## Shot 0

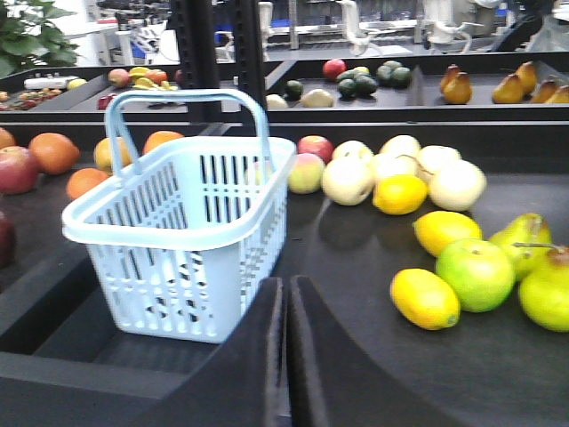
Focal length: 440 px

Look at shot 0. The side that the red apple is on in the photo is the left.
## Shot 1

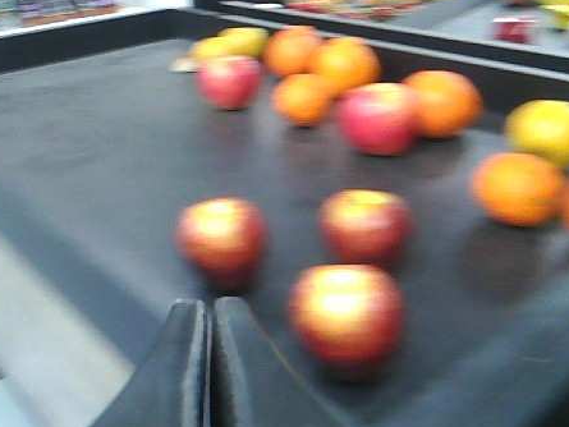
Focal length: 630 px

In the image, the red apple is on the right.
